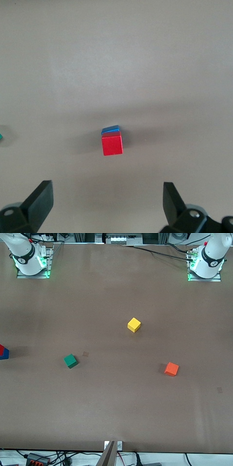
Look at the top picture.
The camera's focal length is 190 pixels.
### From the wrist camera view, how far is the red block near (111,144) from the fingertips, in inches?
12.1 in

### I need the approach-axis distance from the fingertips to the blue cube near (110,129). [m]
0.359 m

